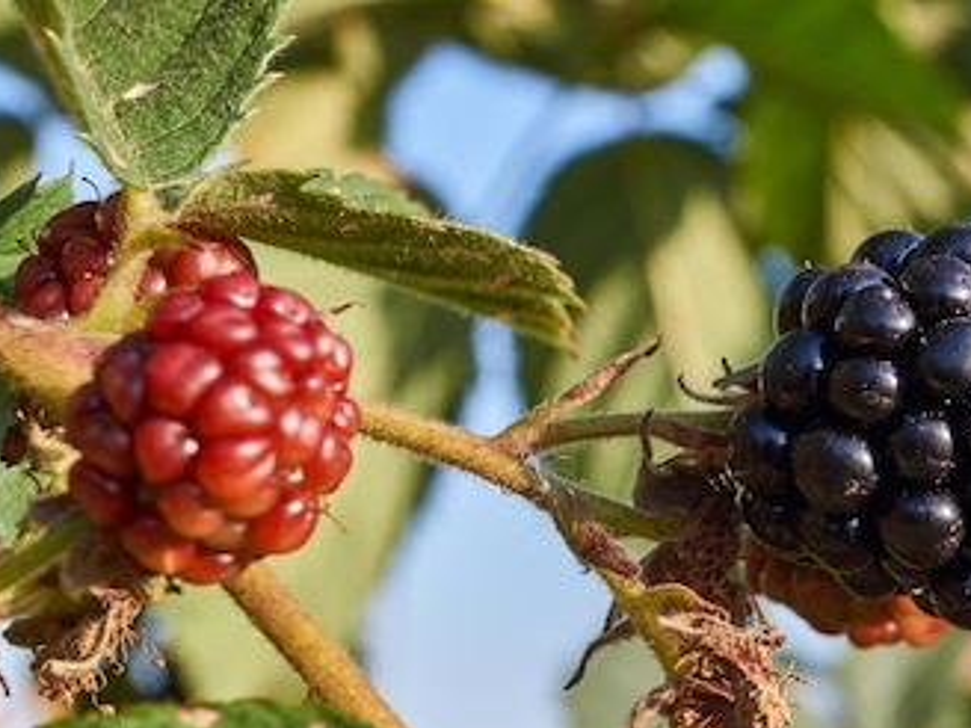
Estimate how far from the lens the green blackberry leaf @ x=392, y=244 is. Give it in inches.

6.5

